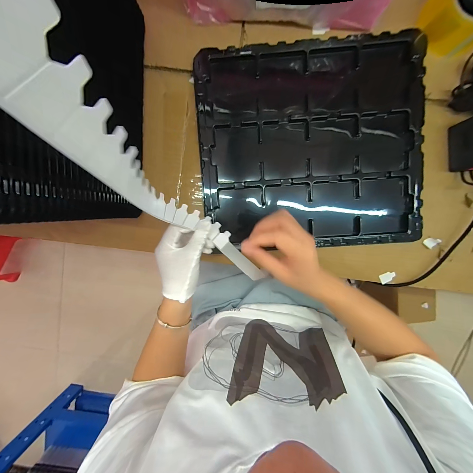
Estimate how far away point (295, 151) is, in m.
0.338
